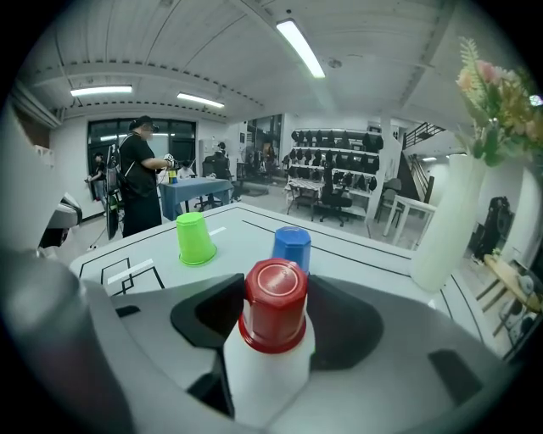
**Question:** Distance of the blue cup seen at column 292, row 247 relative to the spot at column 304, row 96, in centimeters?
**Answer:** 407 cm.

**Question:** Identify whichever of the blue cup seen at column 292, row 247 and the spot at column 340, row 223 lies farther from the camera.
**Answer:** The spot at column 340, row 223.

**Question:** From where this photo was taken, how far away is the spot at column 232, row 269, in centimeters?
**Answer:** 19 cm.

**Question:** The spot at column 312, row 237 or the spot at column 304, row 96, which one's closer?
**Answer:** The spot at column 312, row 237.

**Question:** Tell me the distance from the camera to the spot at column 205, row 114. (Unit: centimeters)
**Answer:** 360 cm.

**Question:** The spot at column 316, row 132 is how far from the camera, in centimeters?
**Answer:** 248 cm.

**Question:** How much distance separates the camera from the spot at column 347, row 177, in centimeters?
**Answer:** 244 cm.

